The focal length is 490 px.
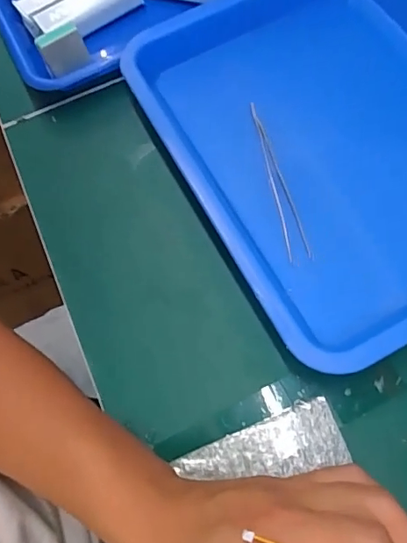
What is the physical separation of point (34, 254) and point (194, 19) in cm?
62.2

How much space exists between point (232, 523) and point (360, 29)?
1.366 ft

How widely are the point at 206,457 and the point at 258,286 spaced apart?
0.12 meters

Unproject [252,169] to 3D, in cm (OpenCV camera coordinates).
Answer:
(5.1, -10.5, 50.3)

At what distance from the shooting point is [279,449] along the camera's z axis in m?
0.31

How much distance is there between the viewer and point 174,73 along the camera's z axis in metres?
0.45

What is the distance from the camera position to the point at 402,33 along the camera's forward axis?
42.5 cm

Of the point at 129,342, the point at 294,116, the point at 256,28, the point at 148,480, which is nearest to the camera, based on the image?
the point at 148,480

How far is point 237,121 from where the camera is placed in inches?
19.20

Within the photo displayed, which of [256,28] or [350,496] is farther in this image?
[256,28]

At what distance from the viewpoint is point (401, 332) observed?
11.89 inches

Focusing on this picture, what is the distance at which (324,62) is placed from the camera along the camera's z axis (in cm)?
46.0

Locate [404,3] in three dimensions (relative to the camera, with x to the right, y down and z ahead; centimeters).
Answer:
(17.4, -23.1, 41.2)

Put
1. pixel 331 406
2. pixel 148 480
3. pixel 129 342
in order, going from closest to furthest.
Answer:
pixel 148 480 → pixel 331 406 → pixel 129 342

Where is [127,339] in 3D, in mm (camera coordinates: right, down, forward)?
(-61, 55, 408)

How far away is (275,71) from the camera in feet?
1.54

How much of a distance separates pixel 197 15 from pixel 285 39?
0.08 m

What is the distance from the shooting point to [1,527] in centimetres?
31.5

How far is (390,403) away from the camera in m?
0.32

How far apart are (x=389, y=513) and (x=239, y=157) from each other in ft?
1.16

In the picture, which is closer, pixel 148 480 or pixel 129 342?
pixel 148 480

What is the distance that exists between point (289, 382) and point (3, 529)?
0.20 m

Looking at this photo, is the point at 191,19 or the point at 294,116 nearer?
the point at 191,19
